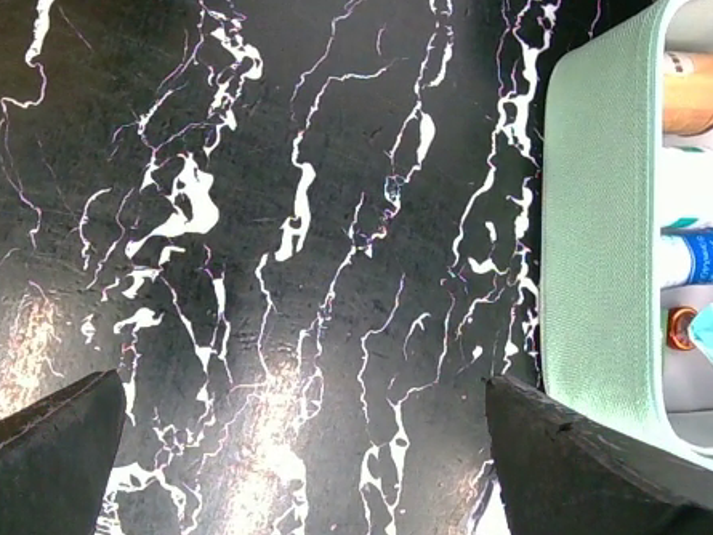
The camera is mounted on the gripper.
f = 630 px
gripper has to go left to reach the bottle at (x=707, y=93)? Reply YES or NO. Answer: NO.
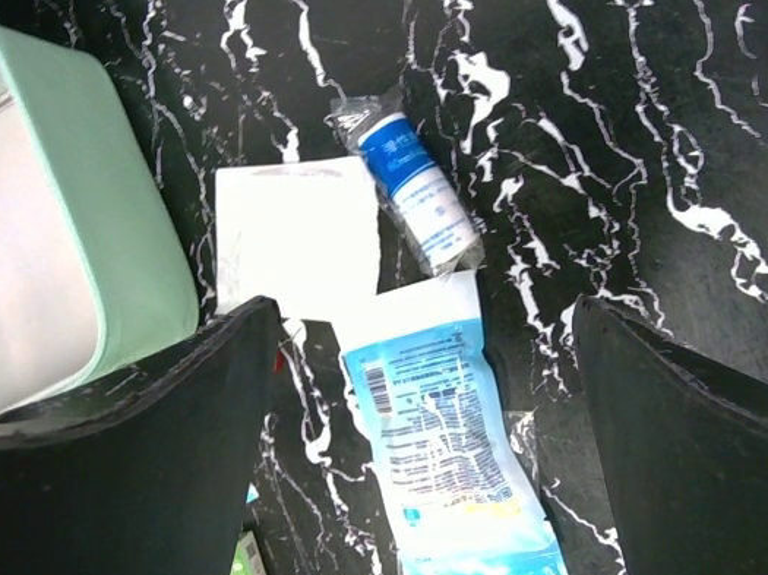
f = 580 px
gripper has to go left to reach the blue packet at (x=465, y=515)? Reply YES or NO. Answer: NO.
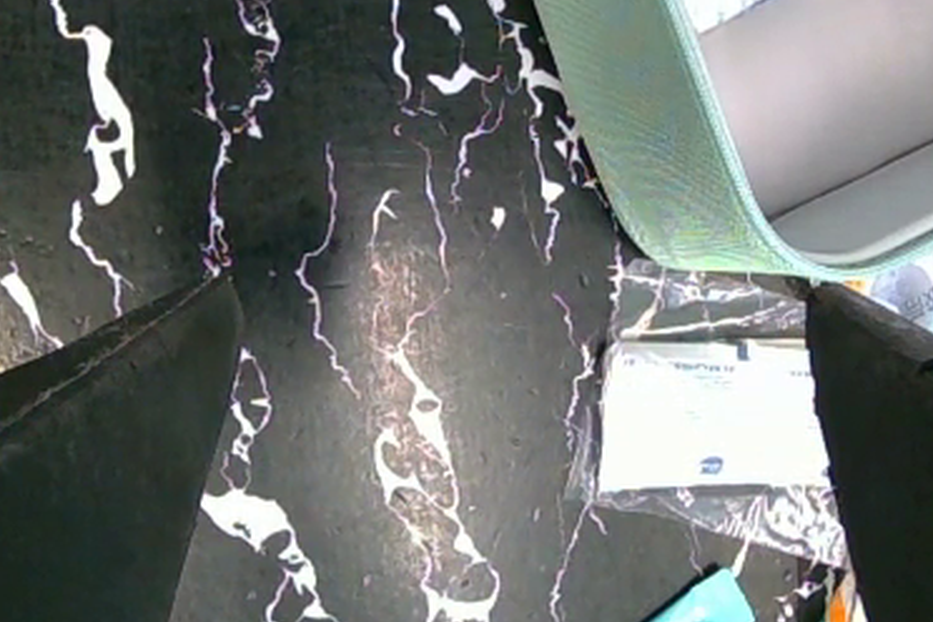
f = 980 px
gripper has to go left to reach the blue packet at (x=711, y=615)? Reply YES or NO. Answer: NO.
